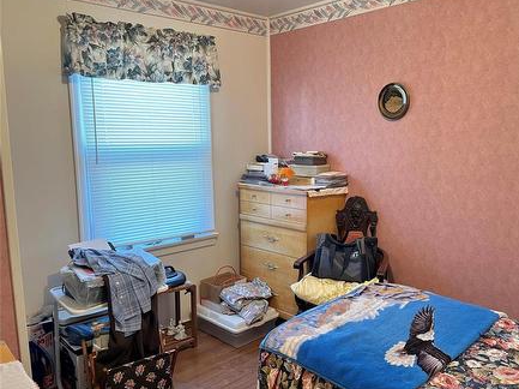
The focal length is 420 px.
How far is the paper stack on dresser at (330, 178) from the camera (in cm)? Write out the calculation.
Opposite edges: (313, 179), (348, 179)
Actual size ~ 26.7 cm
Size in pixels = 348 - 313 = 35 px
Distance from the camera = focal length * actual size / size in pixels = 420 * 26.7 / 35 = 320.4 cm
